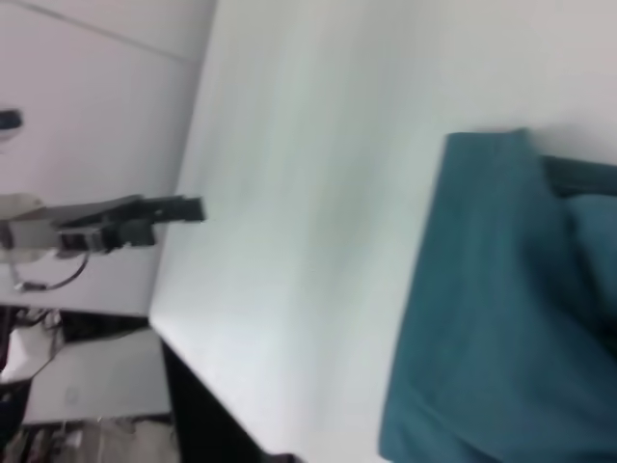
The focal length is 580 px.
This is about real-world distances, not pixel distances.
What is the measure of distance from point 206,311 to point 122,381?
3.788ft

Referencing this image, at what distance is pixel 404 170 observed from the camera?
0.455 m

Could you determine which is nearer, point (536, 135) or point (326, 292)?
point (536, 135)

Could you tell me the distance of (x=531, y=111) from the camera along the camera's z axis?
14.56 inches

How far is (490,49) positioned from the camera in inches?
15.99

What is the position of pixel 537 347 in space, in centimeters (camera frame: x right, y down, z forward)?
(11.7, 5.9, 30.7)

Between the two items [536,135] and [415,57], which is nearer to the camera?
[536,135]

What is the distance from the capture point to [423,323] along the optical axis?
405 mm

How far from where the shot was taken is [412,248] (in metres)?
0.432

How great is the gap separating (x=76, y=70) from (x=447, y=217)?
0.768m

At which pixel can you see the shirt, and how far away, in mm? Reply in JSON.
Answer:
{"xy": [501, 319], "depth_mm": 341}

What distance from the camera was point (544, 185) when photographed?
34.7 cm

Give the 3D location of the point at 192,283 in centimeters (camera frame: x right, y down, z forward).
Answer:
(-16.1, 6.4, 77.5)

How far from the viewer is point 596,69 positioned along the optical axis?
338mm

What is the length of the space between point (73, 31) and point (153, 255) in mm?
390

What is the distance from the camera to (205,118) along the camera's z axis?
32.50 inches

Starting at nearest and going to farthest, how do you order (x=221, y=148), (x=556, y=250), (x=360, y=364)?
(x=556, y=250) → (x=360, y=364) → (x=221, y=148)

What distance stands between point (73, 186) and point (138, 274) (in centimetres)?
18.7
